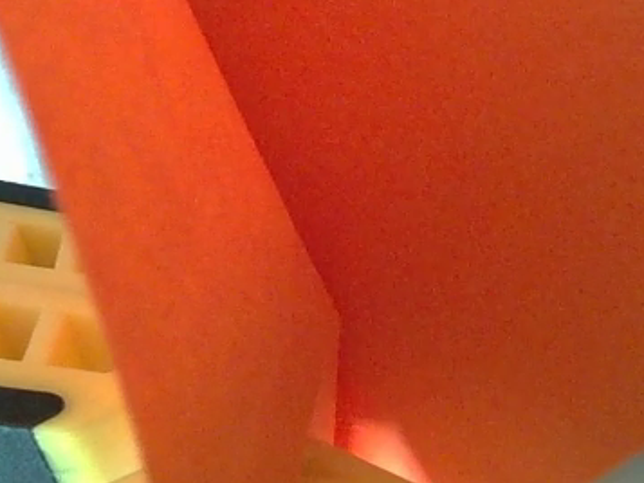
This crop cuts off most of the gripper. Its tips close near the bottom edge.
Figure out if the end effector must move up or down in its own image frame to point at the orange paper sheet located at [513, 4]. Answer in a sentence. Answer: Go up to aim at the orange paper sheet located at [513, 4].
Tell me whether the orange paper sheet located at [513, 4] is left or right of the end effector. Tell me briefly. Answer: Looks like right.
